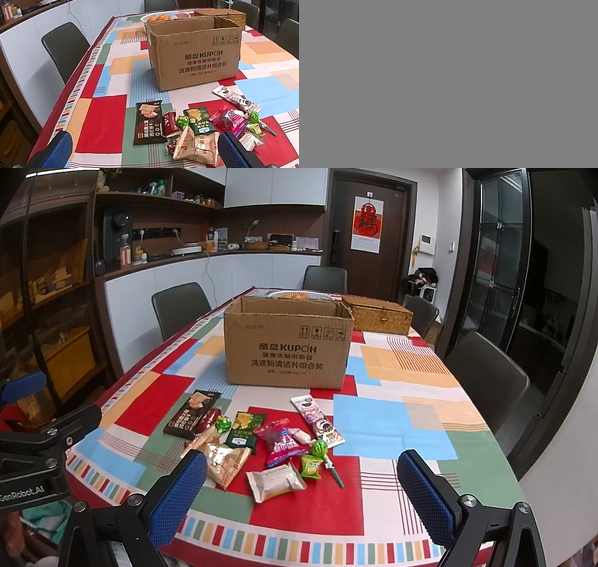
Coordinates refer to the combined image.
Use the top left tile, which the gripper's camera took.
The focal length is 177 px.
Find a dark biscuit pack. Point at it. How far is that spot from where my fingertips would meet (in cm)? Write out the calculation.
Where the fingertips would meet: pixel (144, 128), depth: about 13.1 cm
Dark biscuit pack: pixel (149, 123), depth: about 35.5 cm
Forward = object depth - fingertip depth = 35.5 - 13.1 = 22.4 cm
Right of the fingertips: about 1.0 cm
Down from the fingertips: about 4.9 cm
Total distance = sqrt(forward^2 + right^2 + down^2) = sqrt(22.4^2 + 1.0^2 + 4.9^2) = 23.0 cm
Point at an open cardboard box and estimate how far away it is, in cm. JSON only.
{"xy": [194, 55], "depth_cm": 41.1}
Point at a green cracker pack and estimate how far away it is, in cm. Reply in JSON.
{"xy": [198, 120], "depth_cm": 34.6}
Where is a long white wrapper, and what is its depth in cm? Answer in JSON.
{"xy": [236, 99], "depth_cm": 38.1}
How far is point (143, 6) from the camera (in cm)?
213.9
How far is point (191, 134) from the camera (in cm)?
28.9
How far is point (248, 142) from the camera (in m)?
0.26
